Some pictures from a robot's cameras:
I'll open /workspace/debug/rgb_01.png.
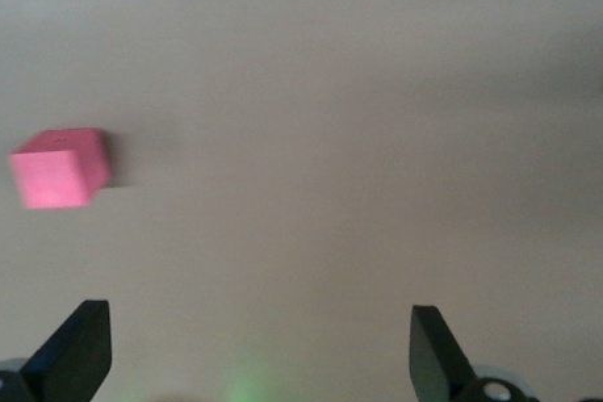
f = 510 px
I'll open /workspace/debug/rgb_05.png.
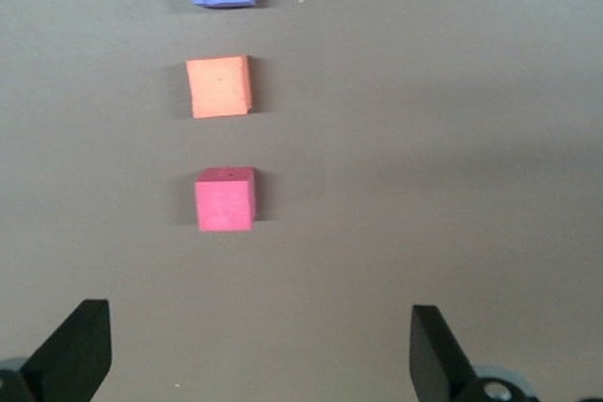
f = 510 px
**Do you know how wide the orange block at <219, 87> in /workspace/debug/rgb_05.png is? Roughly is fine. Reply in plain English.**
Somewhere near 3 in.

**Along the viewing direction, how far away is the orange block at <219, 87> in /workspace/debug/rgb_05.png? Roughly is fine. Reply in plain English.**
The depth is 22 in.

